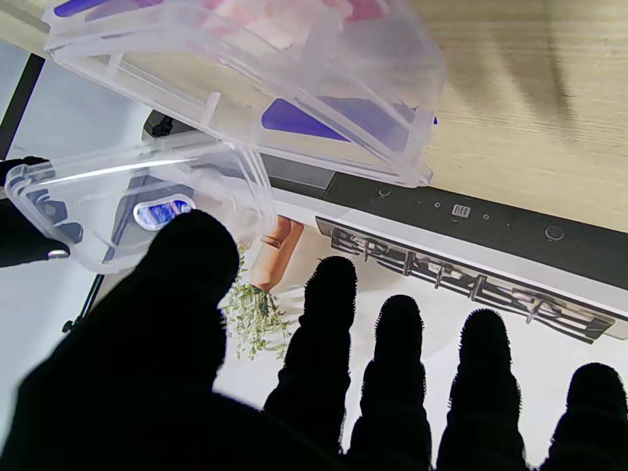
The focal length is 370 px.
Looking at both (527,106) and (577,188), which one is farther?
(577,188)

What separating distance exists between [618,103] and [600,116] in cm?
2.0

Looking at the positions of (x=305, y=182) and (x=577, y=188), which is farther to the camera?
(x=305, y=182)

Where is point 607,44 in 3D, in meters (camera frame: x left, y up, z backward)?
(-0.123, 0.080, -0.142)

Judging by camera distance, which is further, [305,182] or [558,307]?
[305,182]

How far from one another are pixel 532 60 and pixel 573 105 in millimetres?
46

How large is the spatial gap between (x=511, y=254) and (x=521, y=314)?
3.18 inches

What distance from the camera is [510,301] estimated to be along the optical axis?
0.478 meters

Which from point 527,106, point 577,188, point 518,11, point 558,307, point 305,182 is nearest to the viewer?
point 518,11

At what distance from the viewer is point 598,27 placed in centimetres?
13.6

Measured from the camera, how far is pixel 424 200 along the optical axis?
573 millimetres

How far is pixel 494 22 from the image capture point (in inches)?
6.27

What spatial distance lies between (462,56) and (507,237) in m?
0.366

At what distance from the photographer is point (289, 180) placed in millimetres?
732

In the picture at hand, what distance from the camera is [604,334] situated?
403 mm

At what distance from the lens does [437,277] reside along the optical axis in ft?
1.799

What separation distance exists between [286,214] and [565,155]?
52.2 cm

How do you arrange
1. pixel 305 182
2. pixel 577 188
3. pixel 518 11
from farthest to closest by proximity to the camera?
pixel 305 182, pixel 577 188, pixel 518 11

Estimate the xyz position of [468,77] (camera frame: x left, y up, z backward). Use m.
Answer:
(-0.092, 0.094, -0.214)

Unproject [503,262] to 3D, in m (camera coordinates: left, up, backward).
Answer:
(-0.260, -0.037, -0.485)

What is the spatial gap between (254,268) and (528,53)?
65.5cm

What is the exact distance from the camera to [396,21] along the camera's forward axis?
0.172 m

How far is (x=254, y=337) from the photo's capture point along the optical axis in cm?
70.6
